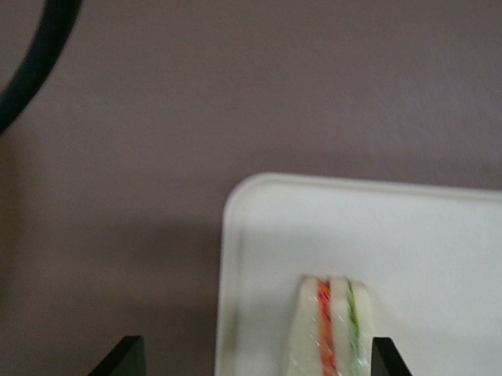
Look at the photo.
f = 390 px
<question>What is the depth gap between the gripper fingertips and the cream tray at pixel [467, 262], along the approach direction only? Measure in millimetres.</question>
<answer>Something like 108 millimetres.</answer>
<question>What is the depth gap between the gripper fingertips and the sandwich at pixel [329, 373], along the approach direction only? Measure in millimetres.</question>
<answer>Something like 74 millimetres.</answer>
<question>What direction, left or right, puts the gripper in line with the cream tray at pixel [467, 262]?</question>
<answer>Right for the cream tray at pixel [467, 262].</answer>
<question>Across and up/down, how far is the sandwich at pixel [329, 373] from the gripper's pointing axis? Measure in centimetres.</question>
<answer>The gripper should go 3.8 centimetres right and 6.0 centimetres down.</answer>
